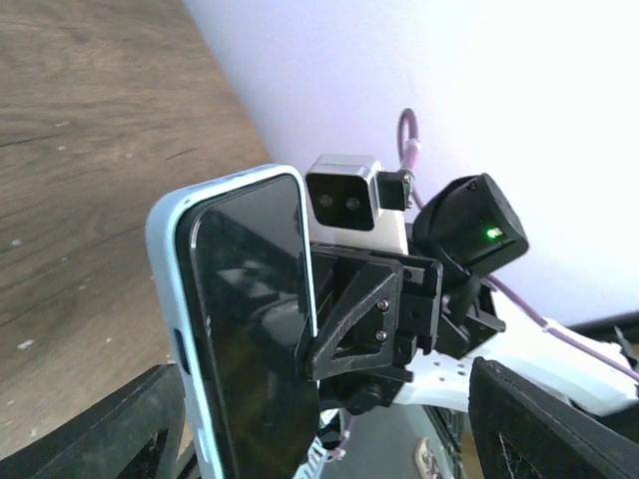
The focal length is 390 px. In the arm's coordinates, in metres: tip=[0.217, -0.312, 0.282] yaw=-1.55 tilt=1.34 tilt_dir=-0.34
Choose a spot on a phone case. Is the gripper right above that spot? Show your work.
Phone case: pixel (170, 209)
Spot straight below the gripper: left of the image
Gap right in the image ≈ -0.038 m, ignoring height (the point only appears right of the landing spot because of the viewpoint)
Gap up in the image ≈ 0.048 m
Image right, in the arm's axes = (cos(yaw), sin(yaw)) = (cos(-1.55), sin(-1.55)) = (0.021, -1.000)
Image up, in the arm's axes = (-sin(yaw), cos(yaw)) = (1.000, 0.021)
Move = gap right × image right + gap up × image up = -0.038 × (0.021, -1.000) + 0.048 × (1.000, 0.021) = (0.047, 0.039) m
Target = tip + move = (0.217, -0.312) + (0.047, 0.039) = (0.264, -0.273) m
Distance to move = √(0.047² + 0.039²) = 0.061 m
Lined up (within 0.02 m)? 0.061 ≥ 0.02, so no
